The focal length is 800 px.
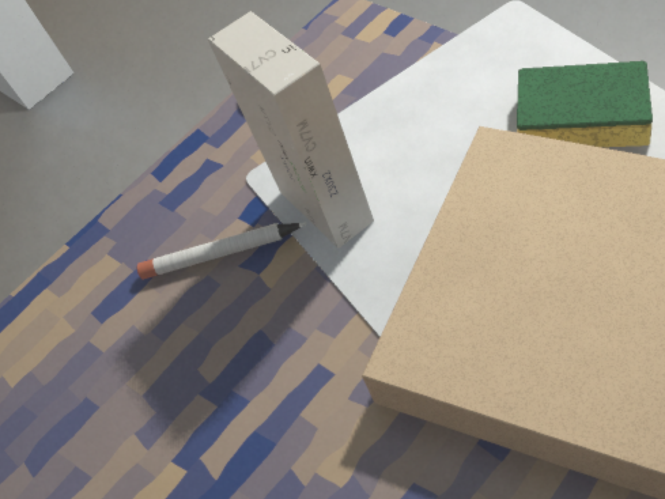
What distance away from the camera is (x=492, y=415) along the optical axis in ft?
1.660

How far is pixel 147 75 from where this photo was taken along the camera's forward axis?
75.54 inches

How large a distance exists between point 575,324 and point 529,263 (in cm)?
5.8

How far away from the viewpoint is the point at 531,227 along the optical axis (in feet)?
1.899

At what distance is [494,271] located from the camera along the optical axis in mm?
566

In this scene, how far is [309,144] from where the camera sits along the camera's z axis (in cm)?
57.5

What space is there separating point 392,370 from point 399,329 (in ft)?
0.102

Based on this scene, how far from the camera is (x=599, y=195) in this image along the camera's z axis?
58.0cm

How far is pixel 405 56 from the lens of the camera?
0.788m

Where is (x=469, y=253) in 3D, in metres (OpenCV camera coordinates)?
(0.100, 0.003, 0.579)

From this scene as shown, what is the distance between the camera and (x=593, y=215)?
1.874 ft

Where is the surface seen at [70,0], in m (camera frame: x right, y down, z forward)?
(-0.704, -0.670, 2.186)

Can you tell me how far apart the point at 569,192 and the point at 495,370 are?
15.5 centimetres

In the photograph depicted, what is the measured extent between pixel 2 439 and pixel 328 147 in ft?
1.120

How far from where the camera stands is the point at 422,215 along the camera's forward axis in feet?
2.188

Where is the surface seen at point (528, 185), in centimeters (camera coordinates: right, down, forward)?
(14.9, -4.9, 60.1)

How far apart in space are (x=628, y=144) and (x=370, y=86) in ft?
0.835
